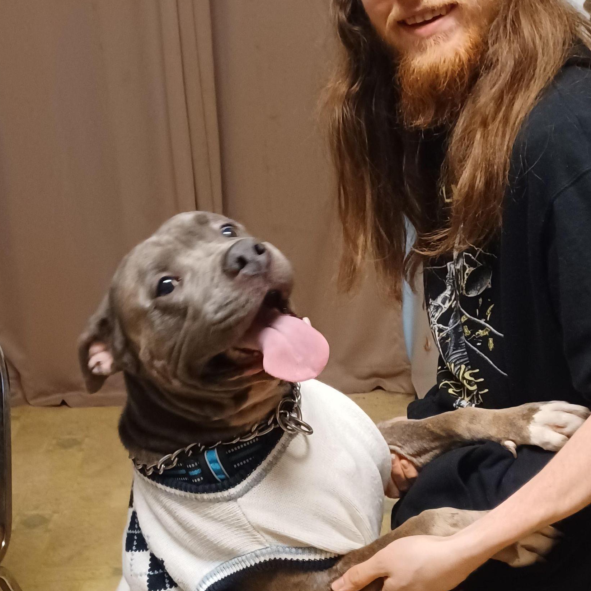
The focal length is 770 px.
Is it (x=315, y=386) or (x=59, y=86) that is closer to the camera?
(x=315, y=386)

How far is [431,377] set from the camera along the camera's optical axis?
2.75 metres

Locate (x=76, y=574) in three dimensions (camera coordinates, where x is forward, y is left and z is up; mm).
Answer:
(2506, 675, -861)

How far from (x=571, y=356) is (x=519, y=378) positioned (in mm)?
190

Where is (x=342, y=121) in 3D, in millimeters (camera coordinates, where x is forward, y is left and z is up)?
(1361, -85, 313)

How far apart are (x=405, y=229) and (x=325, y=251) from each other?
1.77m

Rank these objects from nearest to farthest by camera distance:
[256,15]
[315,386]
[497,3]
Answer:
[497,3] < [315,386] < [256,15]

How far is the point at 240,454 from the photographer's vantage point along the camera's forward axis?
1141 mm

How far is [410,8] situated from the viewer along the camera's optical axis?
3.55 feet

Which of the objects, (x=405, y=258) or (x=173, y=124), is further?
(x=173, y=124)

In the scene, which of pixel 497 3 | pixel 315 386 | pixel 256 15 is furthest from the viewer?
pixel 256 15

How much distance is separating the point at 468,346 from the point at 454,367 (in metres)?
0.07

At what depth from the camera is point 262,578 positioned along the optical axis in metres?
1.13

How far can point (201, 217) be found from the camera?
1.33m

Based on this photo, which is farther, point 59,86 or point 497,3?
point 59,86

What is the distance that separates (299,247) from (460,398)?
1.95 meters

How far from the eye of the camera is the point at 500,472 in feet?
3.65

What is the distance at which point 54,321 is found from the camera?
3.32 meters

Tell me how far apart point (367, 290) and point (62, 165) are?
132 centimetres

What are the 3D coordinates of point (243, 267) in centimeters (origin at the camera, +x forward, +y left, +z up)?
(112, 7, 4)

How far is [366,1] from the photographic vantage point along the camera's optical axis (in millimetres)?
1149

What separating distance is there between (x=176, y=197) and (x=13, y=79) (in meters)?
0.76

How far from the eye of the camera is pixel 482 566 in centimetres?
112
